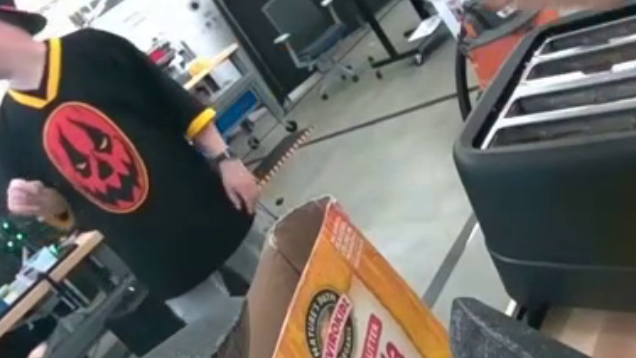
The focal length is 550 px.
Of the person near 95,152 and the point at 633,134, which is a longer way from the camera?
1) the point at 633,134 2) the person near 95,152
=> 2) the person near 95,152
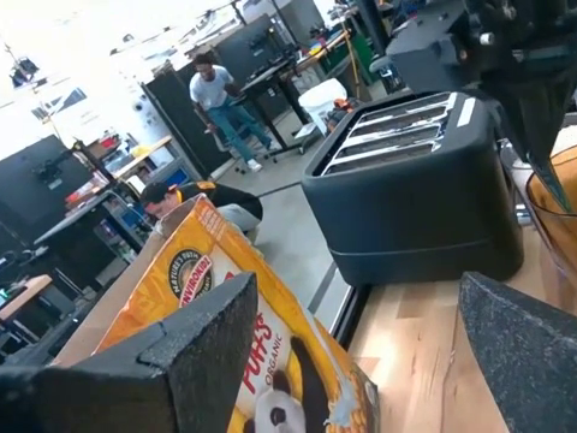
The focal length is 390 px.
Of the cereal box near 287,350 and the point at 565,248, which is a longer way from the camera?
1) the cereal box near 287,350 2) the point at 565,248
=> 1) the cereal box near 287,350
